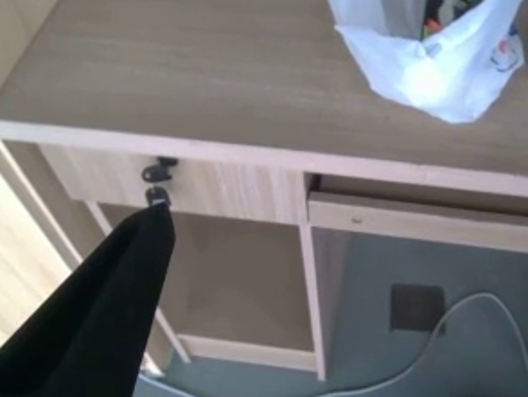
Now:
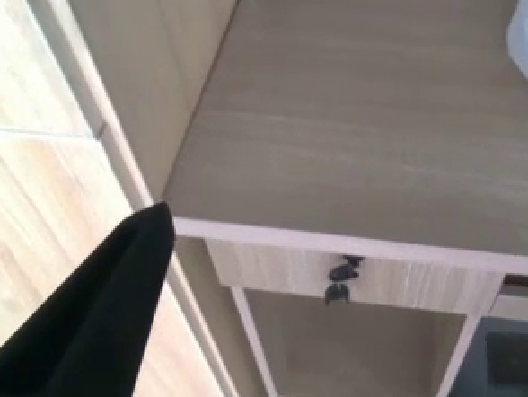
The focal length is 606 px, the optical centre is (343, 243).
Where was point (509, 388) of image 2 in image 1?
[407, 335]
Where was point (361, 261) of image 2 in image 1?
[176, 164]
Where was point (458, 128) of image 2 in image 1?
[271, 49]
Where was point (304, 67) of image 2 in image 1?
[144, 0]
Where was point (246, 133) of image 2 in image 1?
[79, 53]
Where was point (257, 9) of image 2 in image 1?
out of view
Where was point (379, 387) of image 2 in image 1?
[274, 326]
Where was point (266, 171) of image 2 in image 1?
[89, 83]
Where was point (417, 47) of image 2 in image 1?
out of view
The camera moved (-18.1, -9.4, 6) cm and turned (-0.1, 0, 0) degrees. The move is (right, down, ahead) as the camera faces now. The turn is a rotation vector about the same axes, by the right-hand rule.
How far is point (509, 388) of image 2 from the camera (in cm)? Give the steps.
In image 1: (407, 335)
Lens distortion: small
With the camera's turn undone = (407, 335) rotated by (0.1, 0, 0) degrees = (407, 334)
Shift in x = 407 - 509 = -102 px
Pixels from centre = 407 - 343 = 64 px
Depth = (focal length * move right - pixels from centre * move ahead) / shift = (606 * (-18.1) - 64 * 6) / (-102) = (-10968.6 - 384) / (-102) = -11352.6 / (-102) = 111.3 cm
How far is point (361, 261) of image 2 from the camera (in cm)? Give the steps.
In image 1: (176, 164)
Lens distortion: small
With the camera's turn undone = (176, 164) rotated by (0.1, 0, 0) degrees = (176, 163)
Shift in x = 176 - 361 = -185 px
Pixels from centre = 176 - 343 = -167 px
Depth = (focal length * move right - pixels from centre * move ahead) / shift = (606 * (-18.1) - (-167) * 6) / (-185) = (-10968.6 - (-1002)) / (-185) = -9966.6 / (-185) = 53.9 cm
